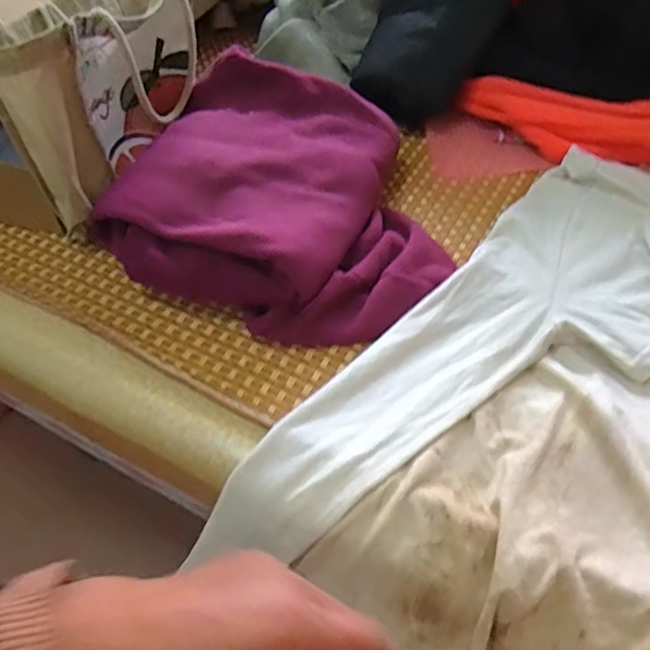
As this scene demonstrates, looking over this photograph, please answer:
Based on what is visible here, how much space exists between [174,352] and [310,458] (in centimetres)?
16.2

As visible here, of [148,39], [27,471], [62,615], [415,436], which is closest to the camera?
[62,615]

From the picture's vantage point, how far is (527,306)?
52.7 centimetres

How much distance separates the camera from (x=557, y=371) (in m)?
0.484

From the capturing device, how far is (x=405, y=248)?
1.800 feet

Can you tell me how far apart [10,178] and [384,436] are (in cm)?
69.0

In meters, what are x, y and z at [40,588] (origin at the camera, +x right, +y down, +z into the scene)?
(-0.146, 0.136, 0.300)

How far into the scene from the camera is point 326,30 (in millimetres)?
797

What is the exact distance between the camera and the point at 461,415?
454 millimetres

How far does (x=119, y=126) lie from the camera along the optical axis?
63.4 cm

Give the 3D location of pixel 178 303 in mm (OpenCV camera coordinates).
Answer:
(-139, -21, 555)

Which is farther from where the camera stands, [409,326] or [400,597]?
[409,326]

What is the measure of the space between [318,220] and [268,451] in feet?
0.680

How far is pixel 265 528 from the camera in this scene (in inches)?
17.12

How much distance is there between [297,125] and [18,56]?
0.840 ft

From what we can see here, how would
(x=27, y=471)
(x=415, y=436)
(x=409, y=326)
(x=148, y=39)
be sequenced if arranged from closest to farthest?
(x=415, y=436) < (x=409, y=326) < (x=148, y=39) < (x=27, y=471)

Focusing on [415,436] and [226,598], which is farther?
[415,436]

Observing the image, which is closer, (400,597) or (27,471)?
(400,597)

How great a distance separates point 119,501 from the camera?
1227 millimetres

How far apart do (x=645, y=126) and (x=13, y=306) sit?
0.680 m

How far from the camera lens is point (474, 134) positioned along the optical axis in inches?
27.91

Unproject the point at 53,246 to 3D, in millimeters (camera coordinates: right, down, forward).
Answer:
(-283, -81, 608)

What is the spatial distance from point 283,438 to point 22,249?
0.368m
